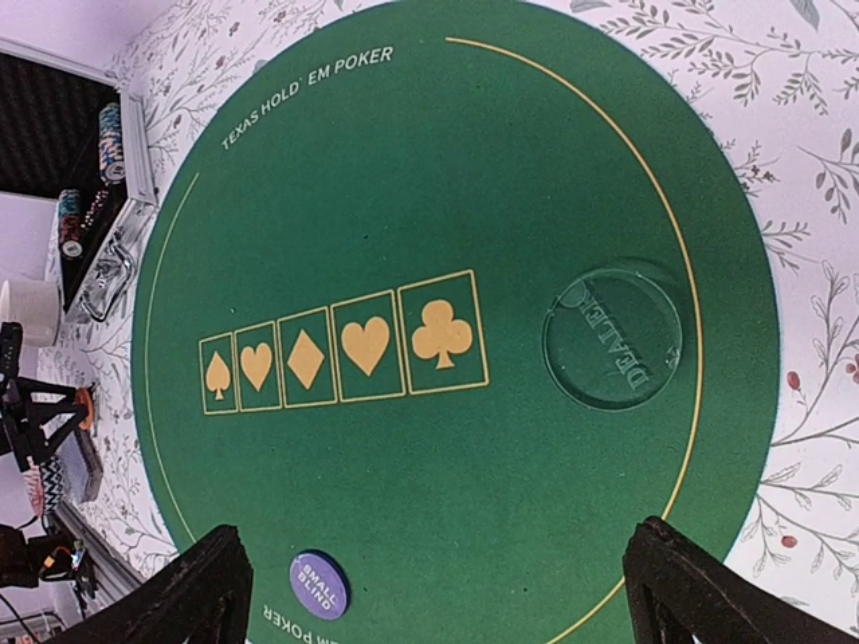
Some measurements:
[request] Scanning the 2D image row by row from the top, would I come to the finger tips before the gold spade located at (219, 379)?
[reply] no
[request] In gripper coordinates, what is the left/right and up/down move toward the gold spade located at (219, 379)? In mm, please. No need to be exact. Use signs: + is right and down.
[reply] -152, 80
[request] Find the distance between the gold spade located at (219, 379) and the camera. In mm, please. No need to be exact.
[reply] 302
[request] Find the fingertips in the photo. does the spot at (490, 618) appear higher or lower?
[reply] lower
